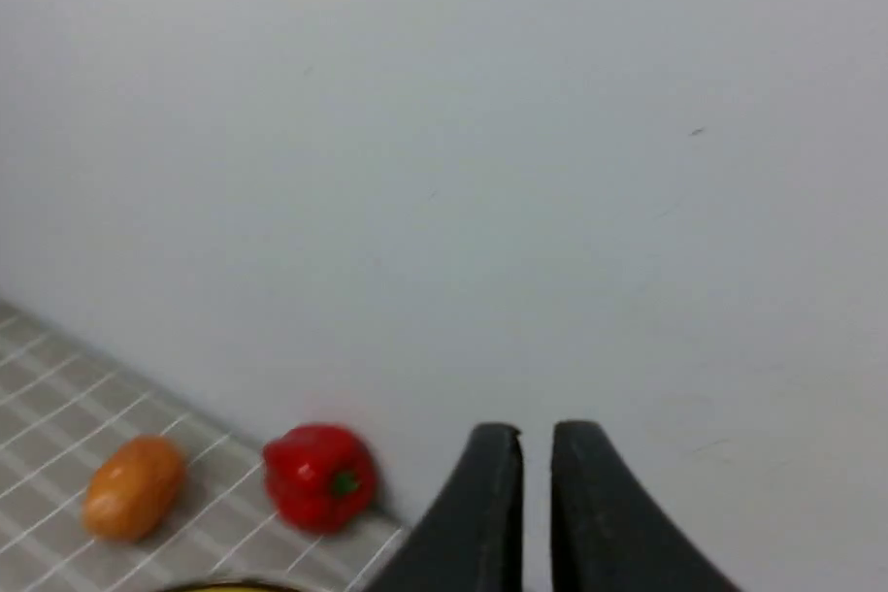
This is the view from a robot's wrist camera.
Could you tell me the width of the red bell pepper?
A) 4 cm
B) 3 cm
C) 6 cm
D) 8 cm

D)

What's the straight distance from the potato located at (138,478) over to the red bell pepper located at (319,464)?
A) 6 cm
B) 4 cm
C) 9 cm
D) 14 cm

D)

